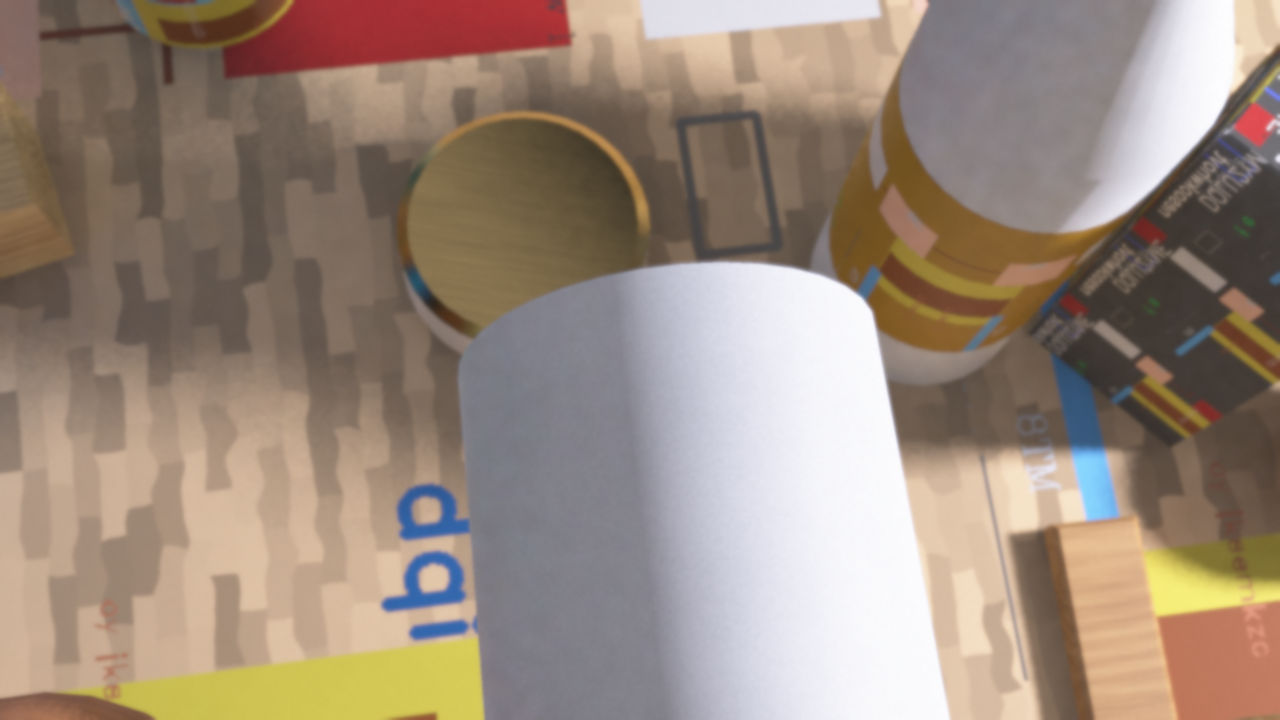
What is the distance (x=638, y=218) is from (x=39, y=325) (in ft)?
0.687

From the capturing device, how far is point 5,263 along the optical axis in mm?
546

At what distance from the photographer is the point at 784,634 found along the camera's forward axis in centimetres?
22.8

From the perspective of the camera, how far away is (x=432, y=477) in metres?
0.546

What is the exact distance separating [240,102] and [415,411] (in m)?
0.132

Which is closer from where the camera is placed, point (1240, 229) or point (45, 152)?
point (1240, 229)

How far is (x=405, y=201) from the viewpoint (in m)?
0.538

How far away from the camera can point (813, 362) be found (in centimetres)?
25.0

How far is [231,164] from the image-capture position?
0.573m

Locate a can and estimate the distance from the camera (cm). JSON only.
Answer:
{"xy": [514, 219], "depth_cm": 53.6}

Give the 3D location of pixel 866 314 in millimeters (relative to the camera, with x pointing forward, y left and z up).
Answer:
(270, -38, 8)

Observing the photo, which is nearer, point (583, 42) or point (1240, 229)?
point (1240, 229)

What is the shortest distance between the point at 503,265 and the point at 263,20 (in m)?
0.136

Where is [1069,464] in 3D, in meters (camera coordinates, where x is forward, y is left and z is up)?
(0.560, -0.150, -0.036)

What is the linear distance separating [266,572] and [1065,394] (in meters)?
0.282

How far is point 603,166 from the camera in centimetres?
54.3

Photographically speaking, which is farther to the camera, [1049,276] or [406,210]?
[406,210]

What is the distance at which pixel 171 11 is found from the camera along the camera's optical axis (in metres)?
0.553
